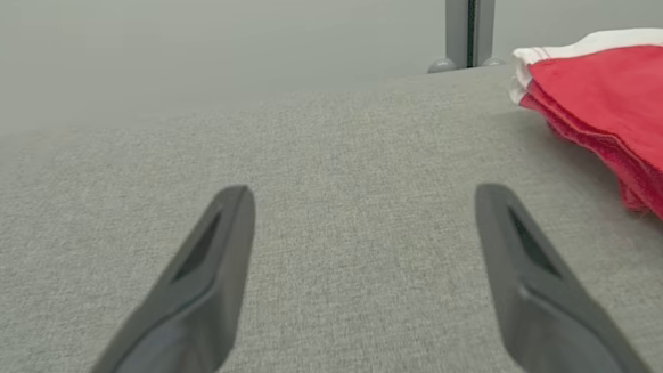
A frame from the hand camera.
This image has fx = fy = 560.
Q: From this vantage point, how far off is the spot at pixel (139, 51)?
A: 72.5 cm
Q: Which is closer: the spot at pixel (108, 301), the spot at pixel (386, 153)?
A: the spot at pixel (108, 301)
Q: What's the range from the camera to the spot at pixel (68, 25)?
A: 70.3 cm
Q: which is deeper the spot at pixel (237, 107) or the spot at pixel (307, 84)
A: the spot at pixel (307, 84)
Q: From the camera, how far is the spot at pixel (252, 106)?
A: 41.5 cm
